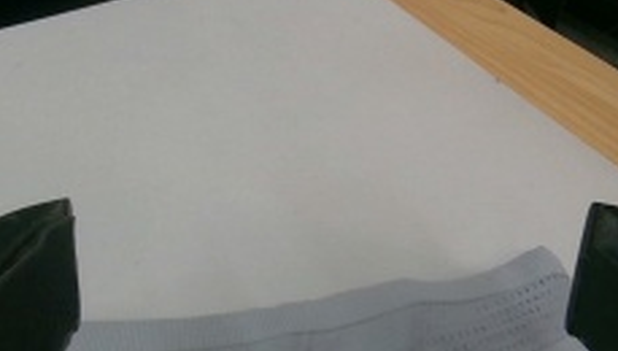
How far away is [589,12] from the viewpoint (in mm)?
1397

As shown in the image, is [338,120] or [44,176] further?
[338,120]

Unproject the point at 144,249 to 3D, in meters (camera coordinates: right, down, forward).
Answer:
(-0.071, 0.032, 0.246)

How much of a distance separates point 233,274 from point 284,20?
0.205m

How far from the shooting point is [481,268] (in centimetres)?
24.6

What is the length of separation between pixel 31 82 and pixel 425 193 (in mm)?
228

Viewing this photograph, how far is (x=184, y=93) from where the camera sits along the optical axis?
32.7cm

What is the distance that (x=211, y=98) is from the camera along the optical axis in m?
0.324

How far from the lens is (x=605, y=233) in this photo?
86 millimetres

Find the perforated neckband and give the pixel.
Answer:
[341,344]

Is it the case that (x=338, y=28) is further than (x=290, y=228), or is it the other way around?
(x=338, y=28)

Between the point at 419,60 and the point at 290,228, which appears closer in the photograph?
the point at 290,228

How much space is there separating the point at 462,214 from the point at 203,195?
0.387 feet

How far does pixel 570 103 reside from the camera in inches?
14.27

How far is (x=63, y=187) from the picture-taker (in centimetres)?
27.0

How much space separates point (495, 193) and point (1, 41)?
11.97 inches

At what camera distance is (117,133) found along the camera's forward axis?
29.9 cm

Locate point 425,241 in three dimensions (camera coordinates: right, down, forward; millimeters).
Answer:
(49, 29, 256)
